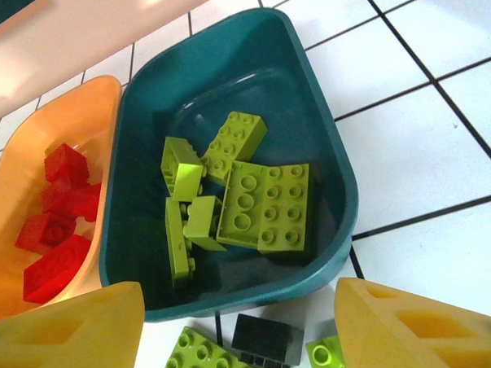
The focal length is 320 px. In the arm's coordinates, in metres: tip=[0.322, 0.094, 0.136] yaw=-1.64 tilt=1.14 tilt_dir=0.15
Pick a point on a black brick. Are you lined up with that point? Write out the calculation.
Black brick: pixel (268, 339)
Where the gripper would land, going straight down: (320, 347)
Error right in the image: about -0.025 m
Error up in the image: about 0.005 m
Image right, in the arm's axes = (cos(yaw), sin(yaw)) = (cos(-1.64), sin(-1.64)) = (-0.069, -0.998)
Image up, in the arm's axes = (-sin(yaw), cos(yaw)) = (0.998, -0.069)
Move = error right * image right + error up * image up = -0.025 * (-0.069, -0.998) + 0.005 * (0.998, -0.069) = (0.007, 0.025) m
Goal = tip + move = (0.322, 0.094) + (0.007, 0.025) = (0.329, 0.119) m
Length of the move = sqrt(0.007^2 + 0.025^2) = 0.026 m
Lined up (within 0.02 m)? 0.026 >= 0.02, so no
